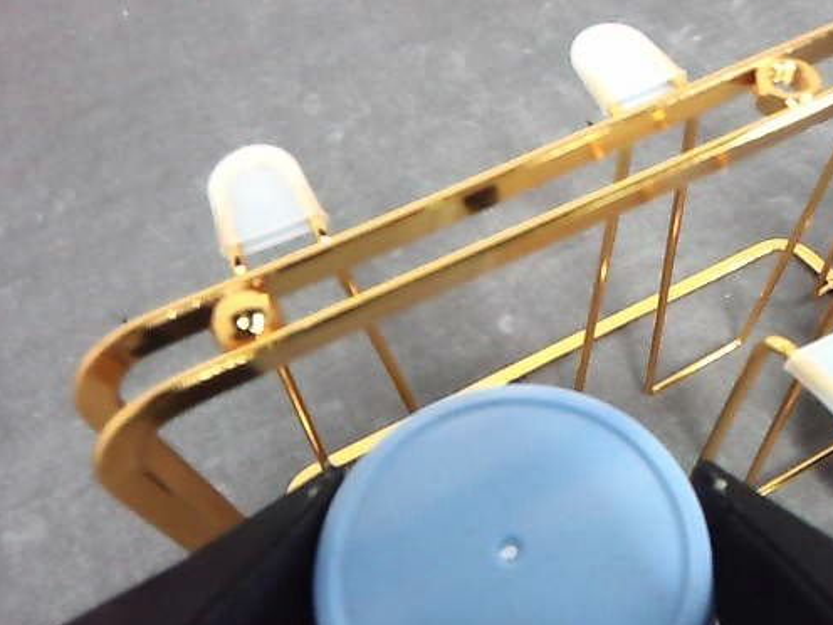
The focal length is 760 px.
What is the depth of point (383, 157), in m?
0.363
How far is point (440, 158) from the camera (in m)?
0.361
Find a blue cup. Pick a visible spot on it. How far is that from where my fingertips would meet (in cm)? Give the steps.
Where the fingertips would meet: pixel (517, 491), depth ≈ 13.3 cm
Blue cup: pixel (514, 558), depth ≈ 10.0 cm
Ahead = object depth - fingertip depth = 10.0 - 13.3 = -3.3 cm
Right of the fingertips ≈ 0.0 cm
Down from the fingertips ≈ 0.2 cm
Distance = sqrt(ahead^2 + right^2 + down^2) = sqrt((-3.3)^2 + 0.0^2 + 0.2^2) = 3.3 cm
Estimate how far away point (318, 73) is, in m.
0.397
